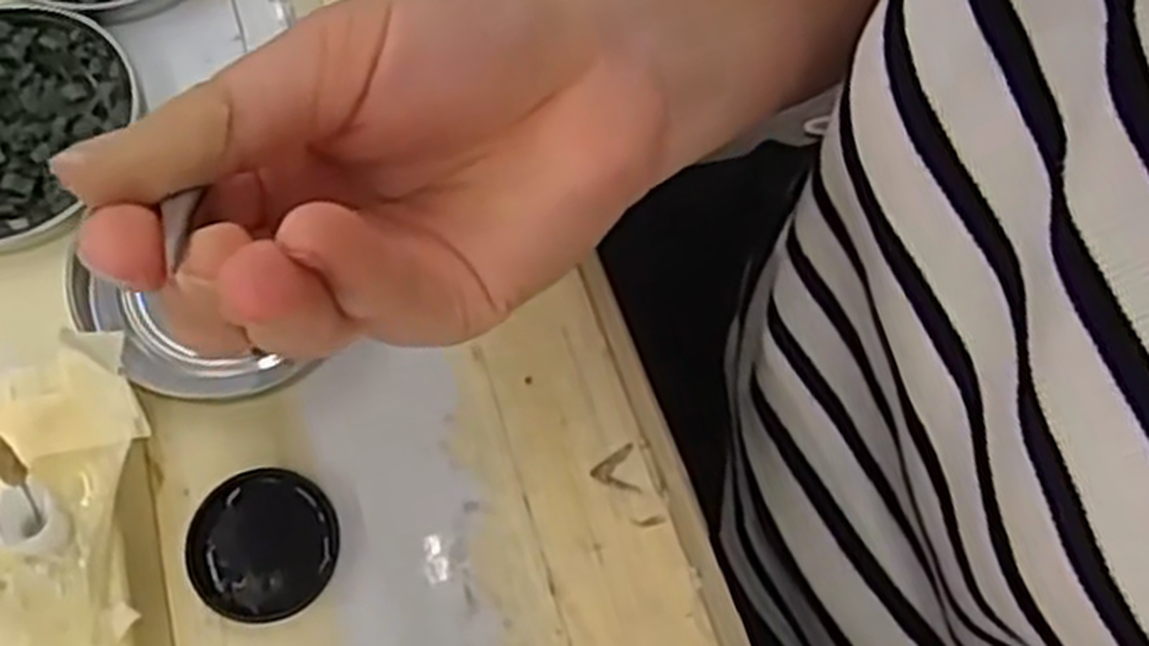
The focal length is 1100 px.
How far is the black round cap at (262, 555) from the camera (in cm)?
26.8
